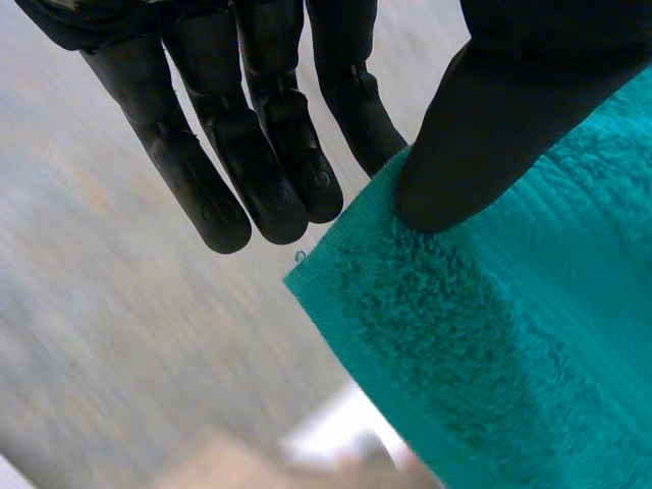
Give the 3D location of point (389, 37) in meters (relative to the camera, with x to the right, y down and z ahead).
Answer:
(0.096, -0.322, 0.607)

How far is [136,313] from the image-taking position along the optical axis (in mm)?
518

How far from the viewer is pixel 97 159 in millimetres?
498

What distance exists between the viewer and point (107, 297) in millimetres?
507

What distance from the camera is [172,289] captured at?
53.0 centimetres

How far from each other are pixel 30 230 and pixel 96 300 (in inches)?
4.42

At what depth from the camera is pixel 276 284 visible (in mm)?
571

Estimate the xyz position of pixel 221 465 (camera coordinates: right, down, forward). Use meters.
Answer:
(-0.101, 0.209, 0.382)

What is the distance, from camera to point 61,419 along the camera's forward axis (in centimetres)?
49.9

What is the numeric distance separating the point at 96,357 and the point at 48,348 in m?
0.055

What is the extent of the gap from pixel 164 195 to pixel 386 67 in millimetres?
377

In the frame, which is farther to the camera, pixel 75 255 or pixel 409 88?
pixel 409 88

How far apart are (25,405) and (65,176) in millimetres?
286

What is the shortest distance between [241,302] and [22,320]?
0.863 ft

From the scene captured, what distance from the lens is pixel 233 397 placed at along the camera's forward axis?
1.835ft

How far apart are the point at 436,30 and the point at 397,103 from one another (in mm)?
139

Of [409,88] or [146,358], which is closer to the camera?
[146,358]

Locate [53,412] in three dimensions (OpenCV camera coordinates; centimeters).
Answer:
(-34.3, 20.6, 49.6)

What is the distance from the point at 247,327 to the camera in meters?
0.561

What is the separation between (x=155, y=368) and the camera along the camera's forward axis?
52.8 centimetres

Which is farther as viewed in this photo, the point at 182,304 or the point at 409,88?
the point at 409,88
